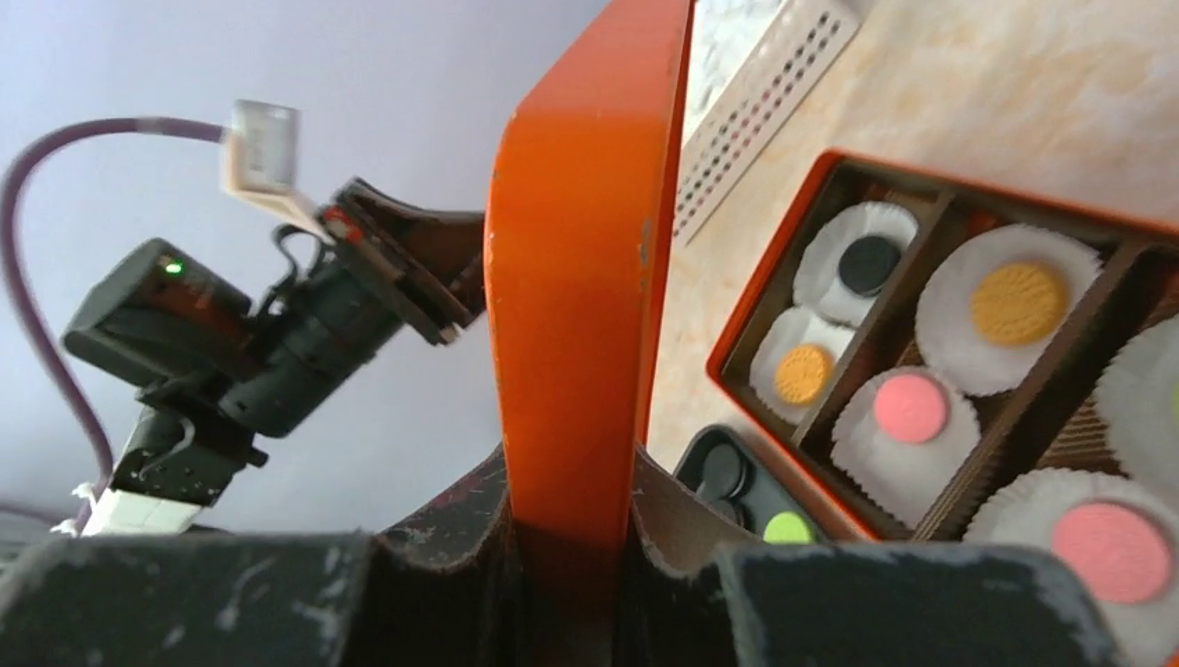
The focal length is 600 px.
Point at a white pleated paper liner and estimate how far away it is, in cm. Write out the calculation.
Location: (911, 478)
Edges: (864, 489), (944, 381)
Size in the image = sqrt((944 - 864)**2 + (489 - 381)**2) = 134 px
True size ~ 8.4 cm
Depth = focal length * true size / size in the image = 600 * 8.4 / 134 = 37.6 cm
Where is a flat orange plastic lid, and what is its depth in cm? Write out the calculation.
Location: (584, 278)
Edges: (490, 320), (641, 336)
Size in the image = sqrt((641 - 490)**2 + (336 - 320)**2) = 152 px
True size ~ 1.7 cm
Depth = focal length * true size / size in the image = 600 * 1.7 / 152 = 6.7 cm
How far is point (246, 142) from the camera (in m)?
0.287
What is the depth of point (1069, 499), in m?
0.296
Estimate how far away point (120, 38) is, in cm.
57.7
